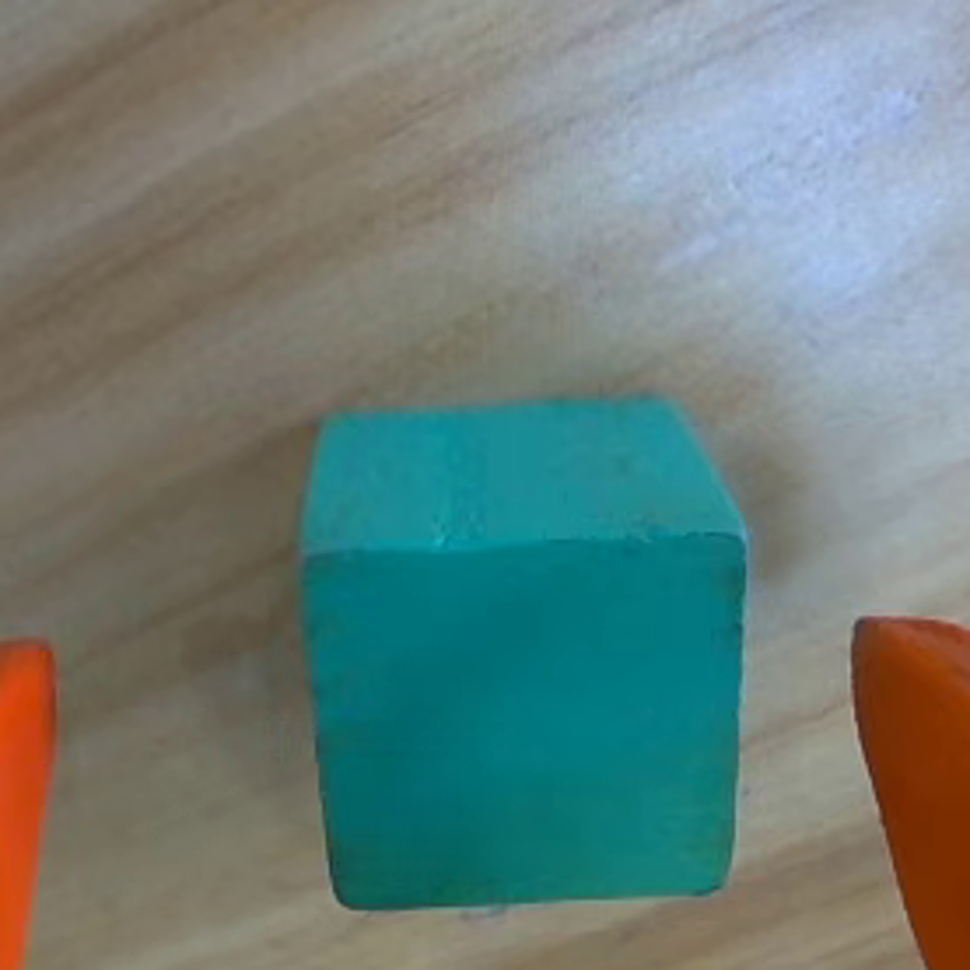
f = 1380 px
The real width of the teal-green cube at (527, 569) is roughly 4 cm.
Measured from the camera, the teal-green cube at (527, 569) is 12 cm away.
